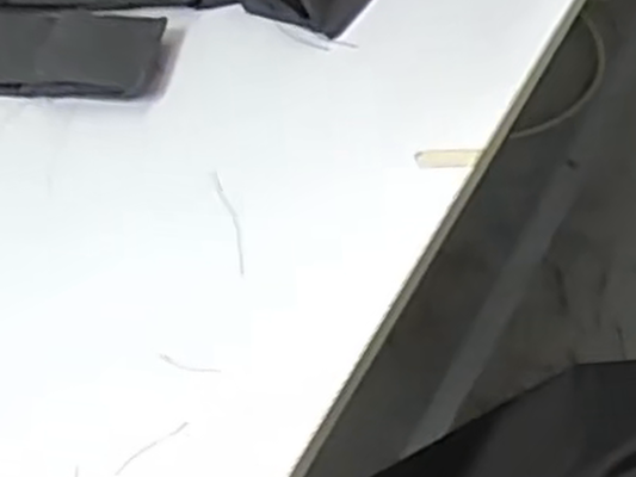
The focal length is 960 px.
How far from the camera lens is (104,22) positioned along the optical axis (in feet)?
1.571

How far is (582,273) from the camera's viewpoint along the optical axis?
124.7 cm

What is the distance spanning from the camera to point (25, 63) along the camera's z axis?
0.459 metres

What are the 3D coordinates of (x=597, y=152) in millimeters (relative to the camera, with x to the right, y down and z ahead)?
(406, -125, 1385)

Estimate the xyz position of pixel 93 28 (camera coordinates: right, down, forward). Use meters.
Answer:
(-0.111, -0.104, 0.477)

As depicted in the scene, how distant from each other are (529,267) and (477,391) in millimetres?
181

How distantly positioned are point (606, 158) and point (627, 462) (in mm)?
1043

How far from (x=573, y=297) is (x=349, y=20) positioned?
33.67 inches

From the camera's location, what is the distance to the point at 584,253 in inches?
49.74

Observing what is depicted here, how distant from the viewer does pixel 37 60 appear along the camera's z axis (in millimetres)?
460

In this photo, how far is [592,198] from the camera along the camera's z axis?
138.8cm

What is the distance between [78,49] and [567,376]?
0.940 ft

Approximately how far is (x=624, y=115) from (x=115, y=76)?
1.095 meters

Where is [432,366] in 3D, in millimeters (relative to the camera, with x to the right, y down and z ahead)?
(134, 151, 1116)

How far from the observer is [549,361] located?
1163 millimetres

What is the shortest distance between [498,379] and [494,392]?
1.9 cm

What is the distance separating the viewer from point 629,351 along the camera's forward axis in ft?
4.043

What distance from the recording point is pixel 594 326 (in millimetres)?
1190
